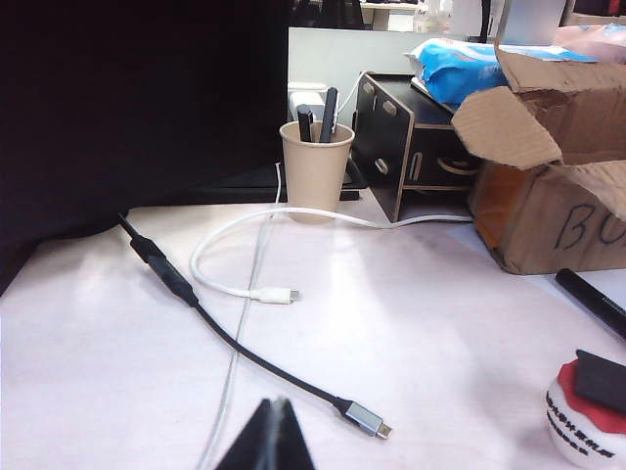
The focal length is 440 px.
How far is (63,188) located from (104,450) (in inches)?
7.52

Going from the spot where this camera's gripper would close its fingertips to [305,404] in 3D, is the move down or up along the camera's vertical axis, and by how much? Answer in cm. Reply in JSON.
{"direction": "down", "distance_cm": 6.6}

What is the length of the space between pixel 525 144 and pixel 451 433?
21.0 cm

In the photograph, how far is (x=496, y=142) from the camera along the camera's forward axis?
0.340m

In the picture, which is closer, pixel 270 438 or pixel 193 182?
pixel 270 438

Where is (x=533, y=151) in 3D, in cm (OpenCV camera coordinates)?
(15.5, -6.2, 32.5)

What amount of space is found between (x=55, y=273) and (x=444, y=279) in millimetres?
334

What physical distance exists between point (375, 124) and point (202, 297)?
0.956 ft

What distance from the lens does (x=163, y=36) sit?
1.095ft

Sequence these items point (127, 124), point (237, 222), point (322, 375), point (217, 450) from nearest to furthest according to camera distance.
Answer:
point (217, 450)
point (322, 375)
point (127, 124)
point (237, 222)

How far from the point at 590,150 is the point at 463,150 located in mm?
125

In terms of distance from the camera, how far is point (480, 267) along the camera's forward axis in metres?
0.419

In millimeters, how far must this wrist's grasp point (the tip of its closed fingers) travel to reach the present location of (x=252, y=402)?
193

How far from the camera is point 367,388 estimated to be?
289mm

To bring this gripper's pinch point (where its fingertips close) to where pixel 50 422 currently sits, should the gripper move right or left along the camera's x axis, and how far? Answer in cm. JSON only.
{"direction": "left", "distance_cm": 14.6}

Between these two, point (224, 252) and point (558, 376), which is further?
point (224, 252)

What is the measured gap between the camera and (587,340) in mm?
341

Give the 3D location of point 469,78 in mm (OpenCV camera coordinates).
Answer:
(148, -157, 446)

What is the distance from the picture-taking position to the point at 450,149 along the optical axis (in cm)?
43.7

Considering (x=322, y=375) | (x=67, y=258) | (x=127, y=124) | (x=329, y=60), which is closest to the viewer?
(x=322, y=375)

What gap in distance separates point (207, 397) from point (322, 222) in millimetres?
238

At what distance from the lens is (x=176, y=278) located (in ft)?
1.153

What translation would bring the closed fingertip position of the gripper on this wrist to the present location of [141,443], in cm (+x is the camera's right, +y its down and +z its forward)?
(-9.0, 7.6, 15.2)

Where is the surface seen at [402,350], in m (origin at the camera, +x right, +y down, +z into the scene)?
(0.058, 0.082, 0.320)

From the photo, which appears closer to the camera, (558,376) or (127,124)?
(558,376)

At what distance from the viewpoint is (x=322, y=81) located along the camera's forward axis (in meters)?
0.640

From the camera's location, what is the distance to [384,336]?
0.331 meters
